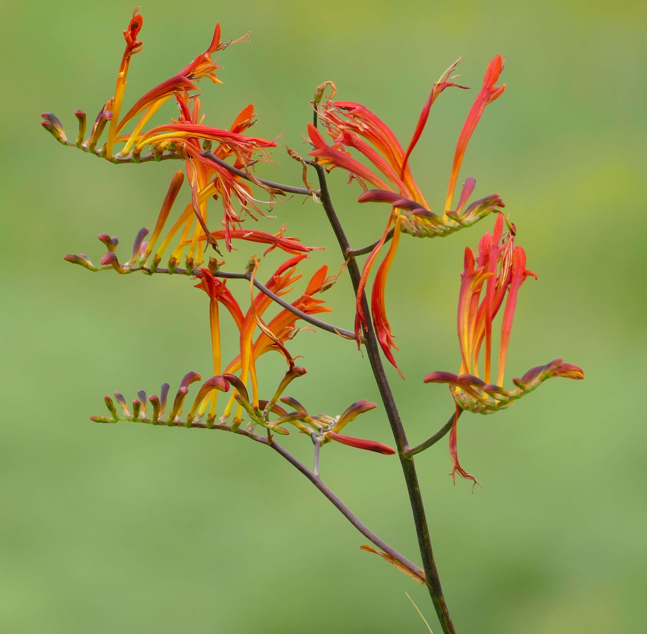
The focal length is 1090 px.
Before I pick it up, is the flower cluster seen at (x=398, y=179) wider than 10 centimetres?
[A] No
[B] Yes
A
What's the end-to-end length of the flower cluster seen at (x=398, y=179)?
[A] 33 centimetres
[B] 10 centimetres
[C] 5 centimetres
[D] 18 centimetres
B
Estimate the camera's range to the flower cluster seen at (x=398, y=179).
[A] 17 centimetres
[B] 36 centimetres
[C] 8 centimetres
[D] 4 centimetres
B
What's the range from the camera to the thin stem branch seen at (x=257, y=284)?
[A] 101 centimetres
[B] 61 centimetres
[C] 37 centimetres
C
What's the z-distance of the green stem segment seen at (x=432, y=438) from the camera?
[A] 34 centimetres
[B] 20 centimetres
A
